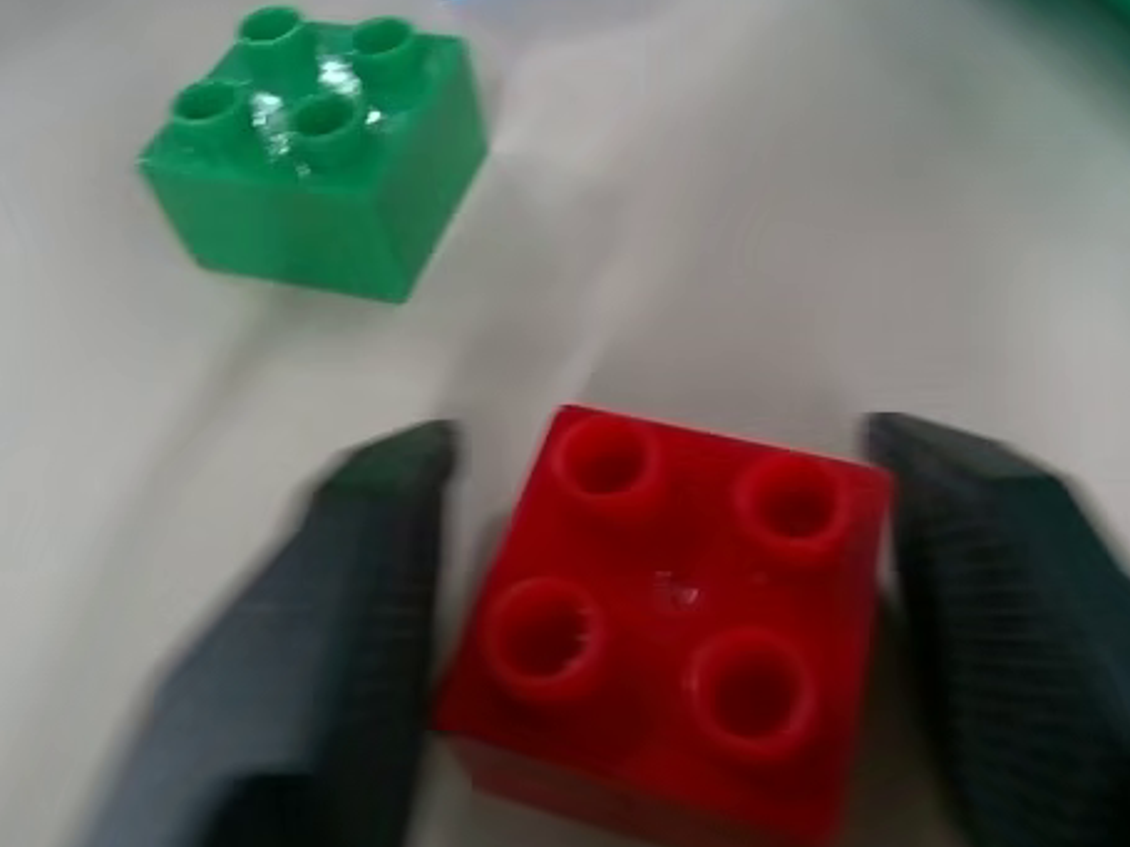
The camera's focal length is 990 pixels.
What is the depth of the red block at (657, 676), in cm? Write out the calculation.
Real size ≈ 3.5 cm
Edge pixels: (623, 834), (711, 436)
Size in pixels = √((711 − 623)² + (834 − 436)²) = 408 px
Distance from the camera = focal length × real size / size in pixels = 990 × 3.5 / 408 = 8.5 cm
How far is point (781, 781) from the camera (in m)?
0.072
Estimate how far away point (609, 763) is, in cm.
7.4
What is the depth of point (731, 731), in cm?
7.4
